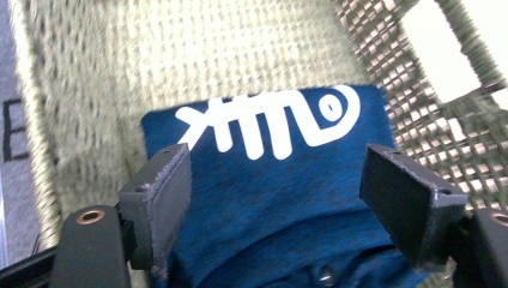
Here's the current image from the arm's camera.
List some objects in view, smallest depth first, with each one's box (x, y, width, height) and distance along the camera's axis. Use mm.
beige woven basket: [11, 0, 497, 247]; 186 mm
blue fabric pouch: [141, 85, 284, 203]; 193 mm

